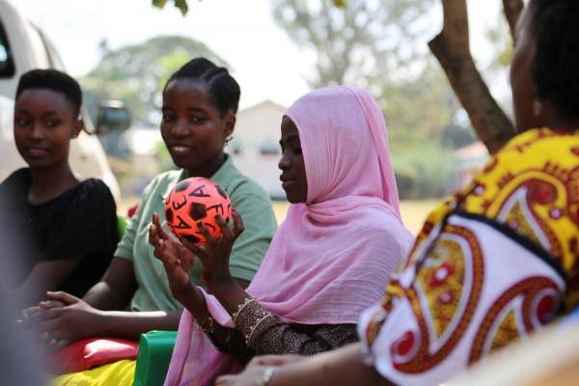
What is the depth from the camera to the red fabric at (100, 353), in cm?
327.7
